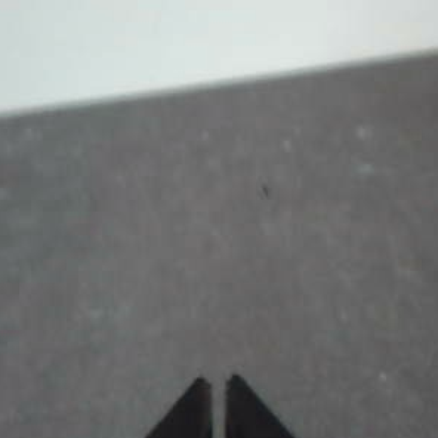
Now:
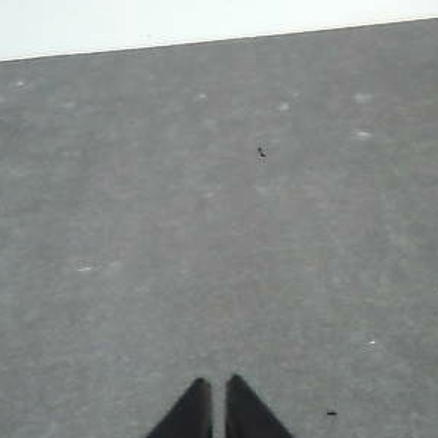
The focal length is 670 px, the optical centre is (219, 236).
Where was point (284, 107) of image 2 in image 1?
[287, 144]
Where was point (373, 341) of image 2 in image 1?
[383, 375]
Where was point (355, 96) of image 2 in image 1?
[357, 131]
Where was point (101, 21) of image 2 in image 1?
[106, 69]
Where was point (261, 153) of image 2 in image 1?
[265, 191]
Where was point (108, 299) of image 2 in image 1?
[119, 343]
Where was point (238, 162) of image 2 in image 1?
[244, 200]
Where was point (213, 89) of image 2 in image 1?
[217, 130]
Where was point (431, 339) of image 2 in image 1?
out of view
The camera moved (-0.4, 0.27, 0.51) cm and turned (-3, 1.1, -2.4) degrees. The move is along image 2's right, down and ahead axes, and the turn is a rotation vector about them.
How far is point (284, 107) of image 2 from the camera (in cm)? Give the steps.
In image 1: (287, 144)
Lens distortion: small
With the camera's turn undone = (287, 144) rotated by (3, -1.1, 2.4) degrees = (279, 111)
Disparity in x = 279 - 284 = -5 px, too small to triangulate
Depth ≈ 54.4 cm
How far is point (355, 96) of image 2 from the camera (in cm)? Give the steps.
In image 1: (357, 131)
Lens distortion: small
With the camera's turn undone = (357, 131) rotated by (3, -1.1, 2.4) degrees = (350, 101)
Disparity in x = 350 - 355 = -5 px, too small to triangulate
Depth ≈ 55.0 cm
